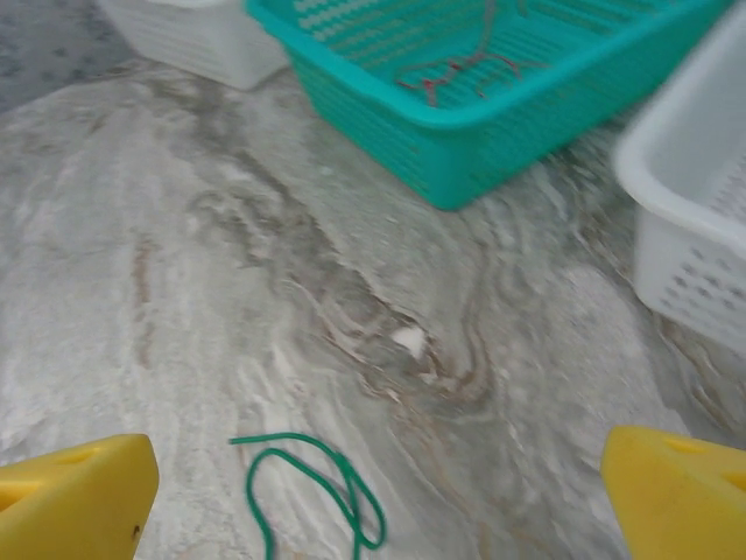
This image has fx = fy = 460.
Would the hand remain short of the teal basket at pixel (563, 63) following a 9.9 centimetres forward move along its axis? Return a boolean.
True
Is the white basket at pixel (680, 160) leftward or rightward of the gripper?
Right
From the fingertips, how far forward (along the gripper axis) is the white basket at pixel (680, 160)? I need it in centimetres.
About 19.2 centimetres
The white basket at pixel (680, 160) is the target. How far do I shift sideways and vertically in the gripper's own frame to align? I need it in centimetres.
Right by 17.4 centimetres / up by 2.4 centimetres
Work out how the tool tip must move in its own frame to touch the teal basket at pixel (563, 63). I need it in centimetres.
Right by 10.8 centimetres / up by 7.4 centimetres / forward by 21.6 centimetres
